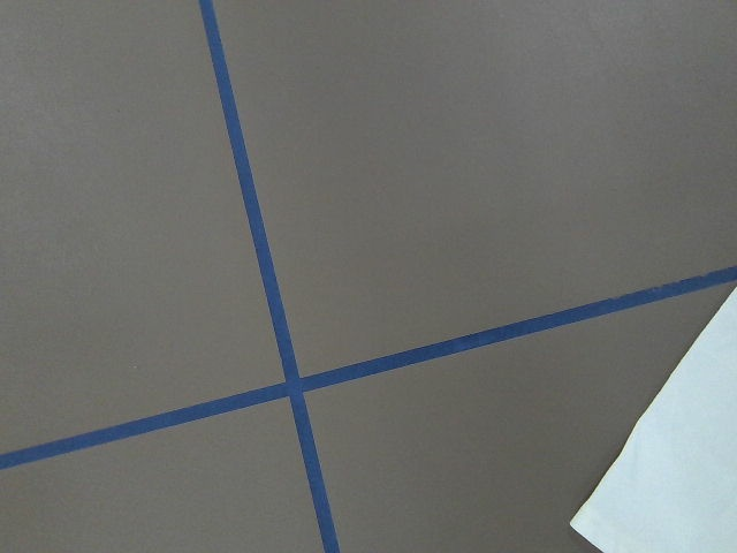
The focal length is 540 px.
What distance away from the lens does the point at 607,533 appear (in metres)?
0.358

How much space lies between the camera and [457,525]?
36.2 cm

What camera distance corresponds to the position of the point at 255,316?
38.0cm

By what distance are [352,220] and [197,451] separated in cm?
19.4

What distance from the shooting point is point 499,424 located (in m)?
0.369

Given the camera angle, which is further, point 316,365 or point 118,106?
point 118,106

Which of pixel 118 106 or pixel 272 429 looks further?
pixel 118 106

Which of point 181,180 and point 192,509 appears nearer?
point 192,509

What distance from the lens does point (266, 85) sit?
400 mm

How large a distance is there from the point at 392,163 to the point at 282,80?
4.09 inches

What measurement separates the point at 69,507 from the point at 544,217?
388mm

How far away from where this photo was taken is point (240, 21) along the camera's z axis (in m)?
0.407

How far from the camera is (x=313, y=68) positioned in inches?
15.80

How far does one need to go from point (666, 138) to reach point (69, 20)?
45.8 cm

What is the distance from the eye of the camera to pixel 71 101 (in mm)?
401

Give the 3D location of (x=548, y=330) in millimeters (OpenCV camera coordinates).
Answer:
(126, 35, 376)

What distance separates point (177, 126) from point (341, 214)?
139 mm

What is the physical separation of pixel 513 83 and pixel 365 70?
0.361 feet

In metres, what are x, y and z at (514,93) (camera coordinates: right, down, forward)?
(0.107, -0.138, 0.397)

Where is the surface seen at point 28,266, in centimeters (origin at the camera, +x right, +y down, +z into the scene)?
(-24.6, -0.9, 38.6)

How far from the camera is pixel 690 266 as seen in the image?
1.245ft
